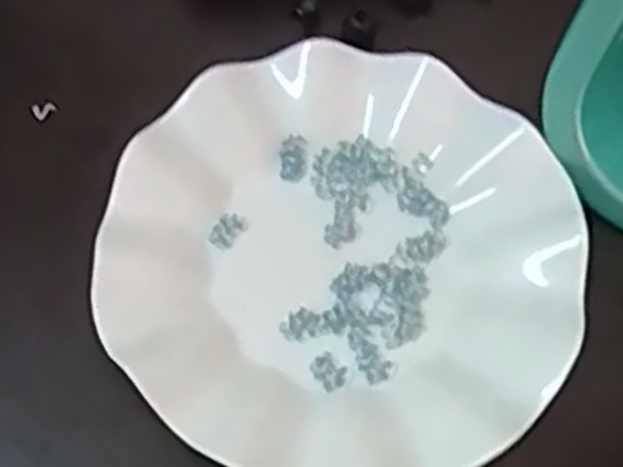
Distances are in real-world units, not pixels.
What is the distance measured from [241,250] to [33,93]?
0.125 meters

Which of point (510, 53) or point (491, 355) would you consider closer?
point (491, 355)

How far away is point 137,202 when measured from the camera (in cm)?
36.7

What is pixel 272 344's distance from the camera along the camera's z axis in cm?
35.9

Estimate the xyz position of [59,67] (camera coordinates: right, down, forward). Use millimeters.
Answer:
(-117, -77, 412)

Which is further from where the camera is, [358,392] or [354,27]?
[354,27]

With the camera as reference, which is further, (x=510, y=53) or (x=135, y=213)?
(x=510, y=53)

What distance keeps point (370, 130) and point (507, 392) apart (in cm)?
12.4

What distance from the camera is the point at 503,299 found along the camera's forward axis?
1.214 ft

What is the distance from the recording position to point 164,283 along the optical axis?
360mm

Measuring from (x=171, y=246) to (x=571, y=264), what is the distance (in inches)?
6.23

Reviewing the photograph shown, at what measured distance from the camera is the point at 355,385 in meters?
0.354

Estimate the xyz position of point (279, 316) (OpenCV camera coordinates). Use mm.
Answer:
(-13, 33, 366)

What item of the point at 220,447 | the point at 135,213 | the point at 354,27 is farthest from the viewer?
the point at 354,27

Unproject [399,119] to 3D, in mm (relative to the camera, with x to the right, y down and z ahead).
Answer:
(38, -50, 401)

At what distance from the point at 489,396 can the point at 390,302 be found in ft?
0.171

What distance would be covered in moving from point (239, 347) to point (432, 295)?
3.22 inches

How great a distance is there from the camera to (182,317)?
357 mm

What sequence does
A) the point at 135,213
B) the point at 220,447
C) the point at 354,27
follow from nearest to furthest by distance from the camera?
the point at 220,447
the point at 135,213
the point at 354,27

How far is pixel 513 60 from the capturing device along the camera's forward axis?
43.7 centimetres

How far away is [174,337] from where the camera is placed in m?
0.352

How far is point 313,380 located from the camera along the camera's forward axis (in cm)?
35.4
